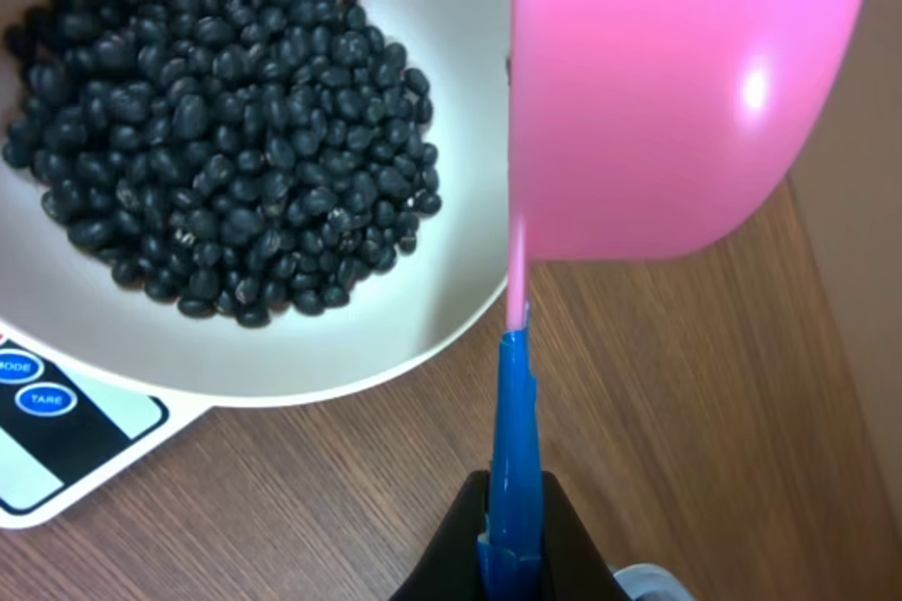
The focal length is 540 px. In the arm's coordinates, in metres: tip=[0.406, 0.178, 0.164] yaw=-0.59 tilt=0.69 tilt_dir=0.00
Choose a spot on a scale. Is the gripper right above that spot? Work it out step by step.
Scale: at (72, 426)
Spot straight below the gripper: (293, 355)
Error right in the image: about -0.075 m
Error up in the image: about -0.015 m
Image right, in the arm's axes = (cos(yaw), sin(yaw)) = (cos(-0.59), sin(-0.59)) = (0.831, -0.556)
Image up, in the arm's axes = (-sin(yaw), cos(yaw)) = (0.556, 0.831)
Move = error right * image right + error up * image up = -0.075 * (0.831, -0.556) + (-0.015) * (0.556, 0.831) = (-0.071, 0.029) m
Goal = tip + move = (0.406, 0.178) + (-0.071, 0.029) = (0.335, 0.207) m
Length of the move = sqrt((-0.071)^2 + 0.029^2) = 0.077 m
Lined up (within 0.02 m)? 0.077 >= 0.02, so no
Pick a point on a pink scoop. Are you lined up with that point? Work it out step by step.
Pink scoop: at (670, 89)
Spot straight below the gripper: (293, 355)
Error right in the image: about 0.012 m
Error up in the image: about 0.066 m
Image right, in the arm's axes = (cos(yaw), sin(yaw)) = (cos(-0.59), sin(-0.59)) = (0.831, -0.556)
Image up, in the arm's axes = (-sin(yaw), cos(yaw)) = (0.556, 0.831)
Move = error right * image right + error up * image up = 0.012 * (0.831, -0.556) + 0.066 * (0.556, 0.831) = (0.047, 0.048) m
Goal = tip + move = (0.406, 0.178) + (0.047, 0.048) = (0.453, 0.226) m
Length of the move = sqrt(0.047^2 + 0.048^2) = 0.067 m
Lined up (within 0.02 m)? 0.067 >= 0.02, so no
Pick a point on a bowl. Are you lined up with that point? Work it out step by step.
Bowl: at (112, 334)
Spot straight below the gripper: (293, 355)
Error right in the image: about -0.060 m
Error up in the image: about 0.023 m
Image right, in the arm's axes = (cos(yaw), sin(yaw)) = (cos(-0.59), sin(-0.59)) = (0.831, -0.556)
Image up, in the arm's axes = (-sin(yaw), cos(yaw)) = (0.556, 0.831)
Move = error right * image right + error up * image up = -0.060 * (0.831, -0.556) + 0.023 * (0.556, 0.831) = (-0.037, 0.052) m
Goal = tip + move = (0.406, 0.178) + (-0.037, 0.052) = (0.369, 0.230) m
Length of the move = sqrt((-0.037)^2 + 0.052^2) = 0.064 m
Lined up (within 0.02 m)? 0.064 >= 0.02, so no
